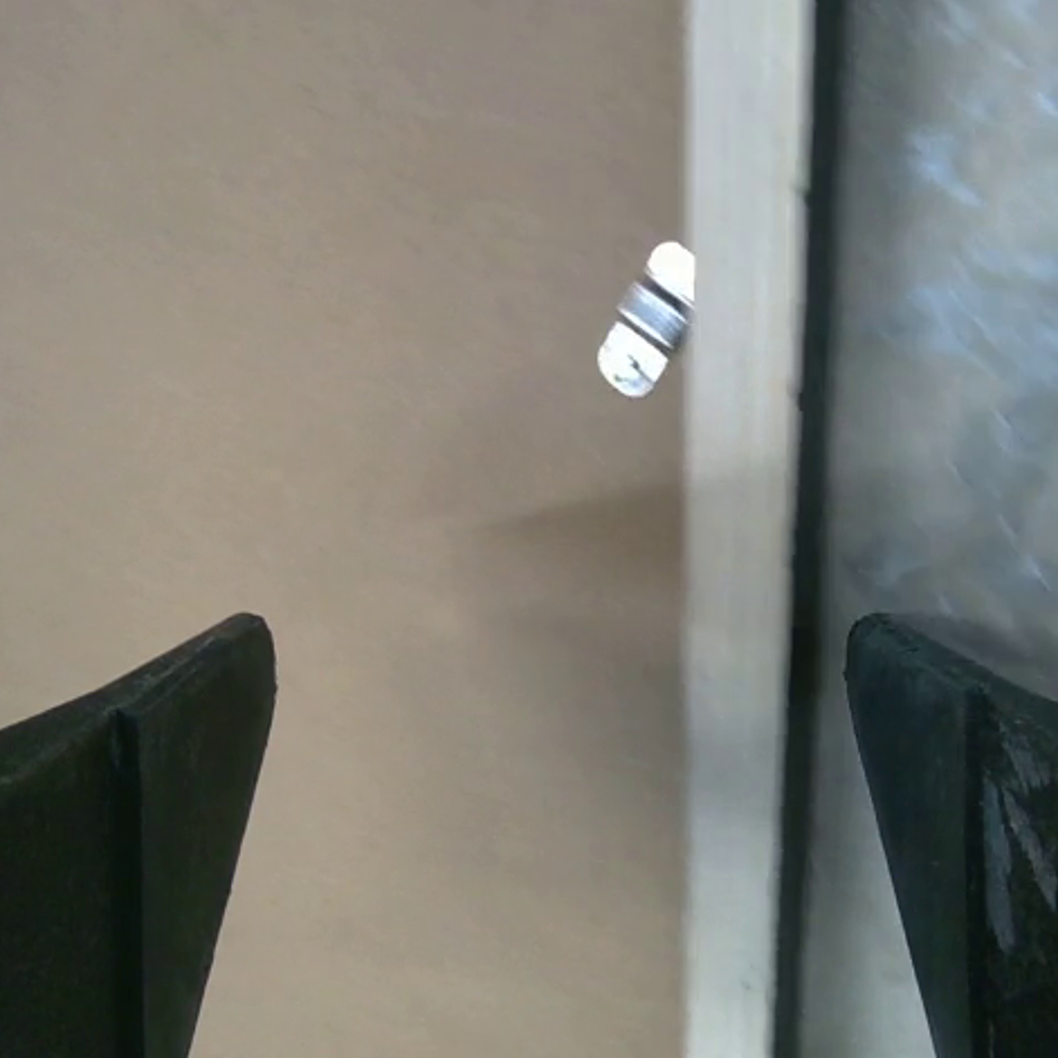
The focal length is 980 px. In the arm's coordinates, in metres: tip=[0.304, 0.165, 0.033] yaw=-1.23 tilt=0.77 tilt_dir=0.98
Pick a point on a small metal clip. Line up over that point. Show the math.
Small metal clip: pixel (648, 338)
Going straight down, the gripper lands at: (626, 590)
Gap right in the image ≈ 0.004 m
Gap up in the image ≈ 0.043 m
Image right, in the arm's axes = (cos(yaw), sin(yaw)) = (cos(-1.23), sin(-1.23)) = (0.334, -0.942)
Image up, in the arm's axes = (-sin(yaw), cos(yaw)) = (0.942, 0.334)
Move = gap right × image right + gap up × image up = 0.004 × (0.334, -0.942) + 0.043 × (0.942, 0.334) = (0.042, 0.011) m
Target = tip + move = (0.304, 0.165) + (0.042, 0.011) = (0.346, 0.176) m
Length of the move = √(0.042² + 0.011²) = 0.043 m
Lined up to begin with (within 0.02 m)? 0.043 ≥ 0.02, so no
